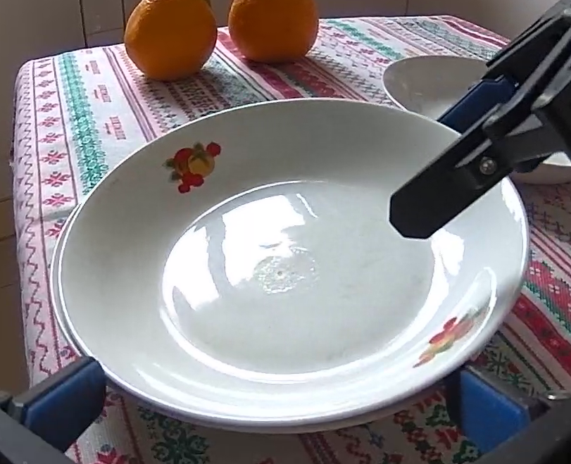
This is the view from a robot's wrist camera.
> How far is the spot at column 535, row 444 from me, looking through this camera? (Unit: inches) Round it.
3 inches
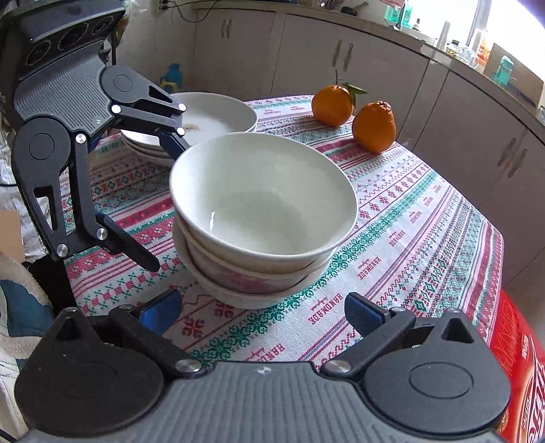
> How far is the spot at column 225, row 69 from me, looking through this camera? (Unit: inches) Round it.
56 inches
